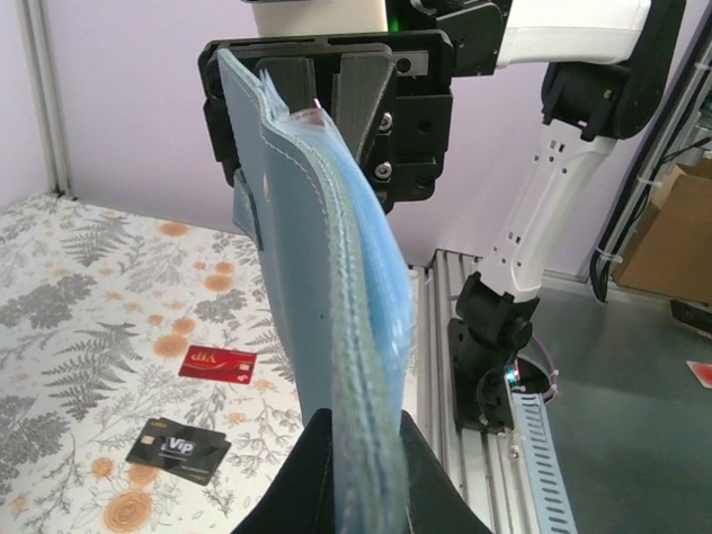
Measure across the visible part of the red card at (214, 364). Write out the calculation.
True size ≈ 8.4 cm
Edge pixels: (184, 360), (252, 369)
Size in the image = sqrt((252 - 184)^2 + (369 - 360)^2) = 69 px
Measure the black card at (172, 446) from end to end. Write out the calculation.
True size ≈ 8.7 cm
Edge pixels: (140, 436), (219, 461)
Size in the image = sqrt((219 - 140)^2 + (461 - 436)^2) = 83 px
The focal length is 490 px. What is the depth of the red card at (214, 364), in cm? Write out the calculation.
Depth = focal length * true size / size in the image = 490 * 8.4 / 69 = 59.7 cm
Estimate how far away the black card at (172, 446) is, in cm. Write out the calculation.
Depth = focal length * true size / size in the image = 490 * 8.7 / 83 = 51.4 cm
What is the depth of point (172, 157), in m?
0.877
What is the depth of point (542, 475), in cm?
53.6
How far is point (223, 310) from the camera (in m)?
0.688
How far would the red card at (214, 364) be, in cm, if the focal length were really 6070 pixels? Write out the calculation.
Depth = focal length * true size / size in the image = 6070 * 8.4 / 69 = 739.0 cm
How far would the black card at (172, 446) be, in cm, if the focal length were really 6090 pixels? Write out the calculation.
Depth = focal length * true size / size in the image = 6090 * 8.7 / 83 = 638.3 cm
